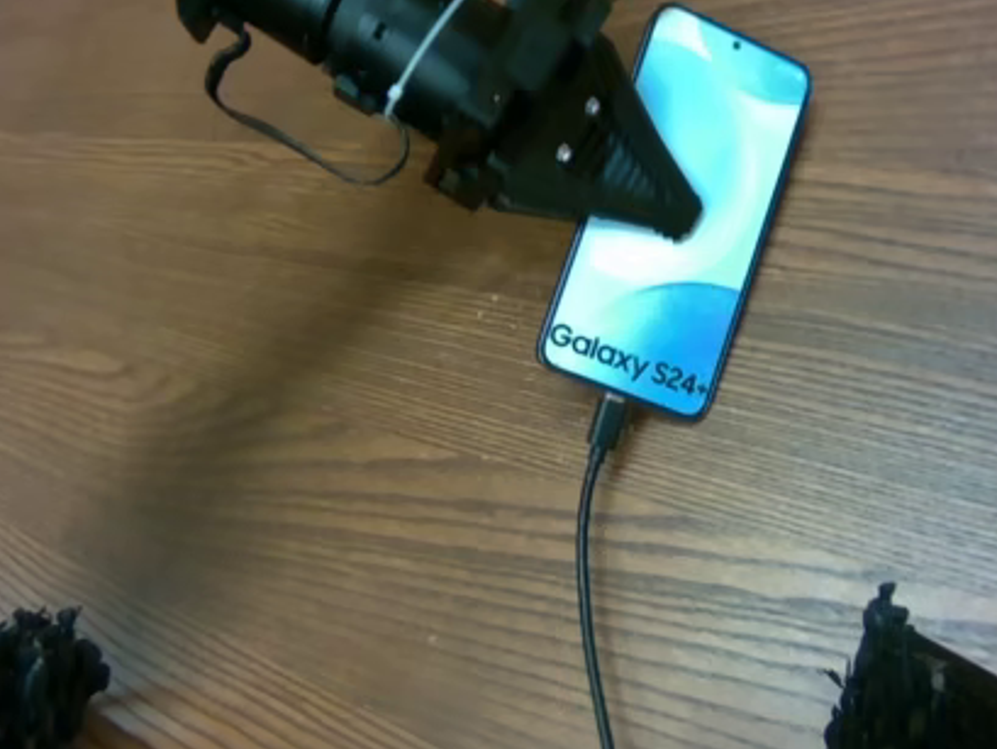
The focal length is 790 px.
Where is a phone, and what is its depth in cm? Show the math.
Location: (649, 298)
Endpoints: (618, 392), (742, 37)
Apparent size = √((742 - 618)² + (392 - 37)²) = 376 px
Physical size ≈ 15.9 cm
Distance = focal length × physical size / apparent size = 790 × 15.9 / 376 = 33.4 cm
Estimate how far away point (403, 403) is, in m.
0.397
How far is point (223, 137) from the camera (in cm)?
53.9
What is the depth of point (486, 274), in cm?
40.1
